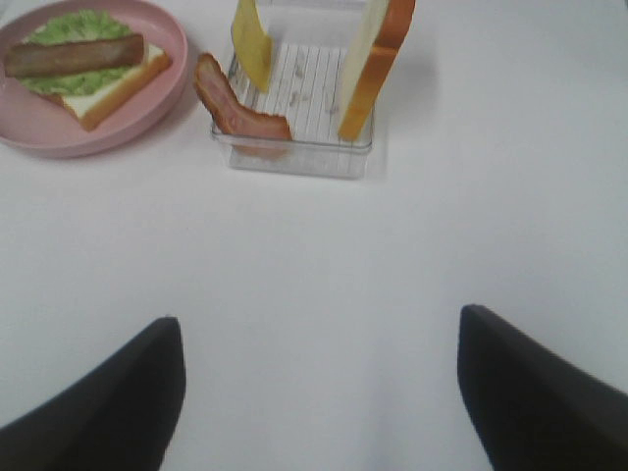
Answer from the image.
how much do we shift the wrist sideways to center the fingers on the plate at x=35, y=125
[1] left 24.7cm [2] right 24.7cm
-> [1] left 24.7cm
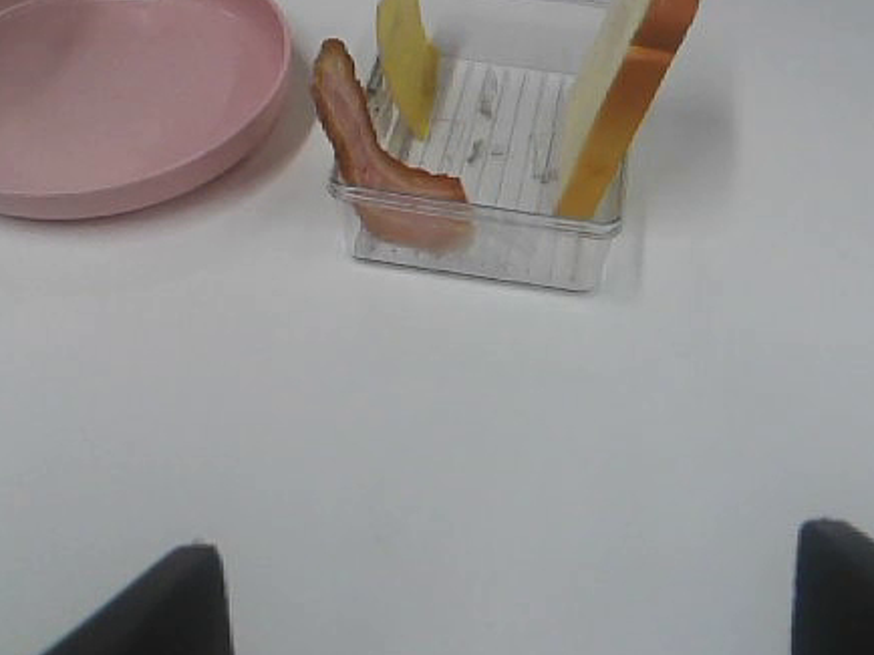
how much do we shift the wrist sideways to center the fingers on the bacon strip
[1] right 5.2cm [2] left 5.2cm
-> [2] left 5.2cm
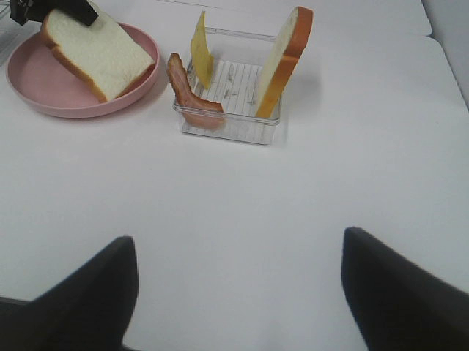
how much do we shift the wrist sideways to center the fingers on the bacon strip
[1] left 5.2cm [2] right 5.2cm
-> [1] left 5.2cm
